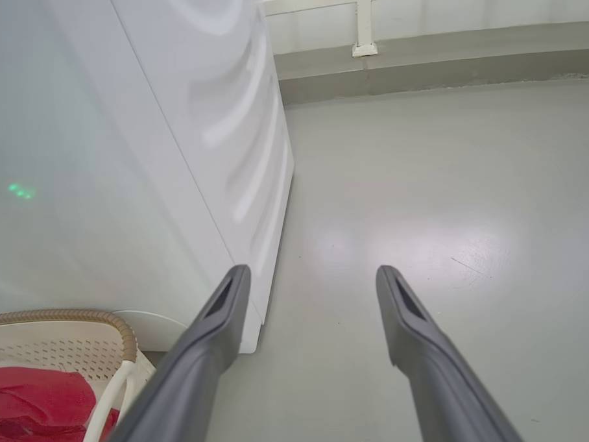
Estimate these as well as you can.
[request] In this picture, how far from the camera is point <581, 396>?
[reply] 12 inches
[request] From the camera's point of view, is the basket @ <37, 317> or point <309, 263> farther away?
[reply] point <309, 263>
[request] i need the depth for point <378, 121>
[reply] 29 inches
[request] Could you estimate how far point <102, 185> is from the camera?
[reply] 8 inches
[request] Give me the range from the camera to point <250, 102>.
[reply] 15 inches
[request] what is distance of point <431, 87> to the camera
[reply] 32 inches
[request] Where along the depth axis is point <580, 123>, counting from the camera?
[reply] 24 inches
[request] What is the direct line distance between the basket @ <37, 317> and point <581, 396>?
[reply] 22 inches
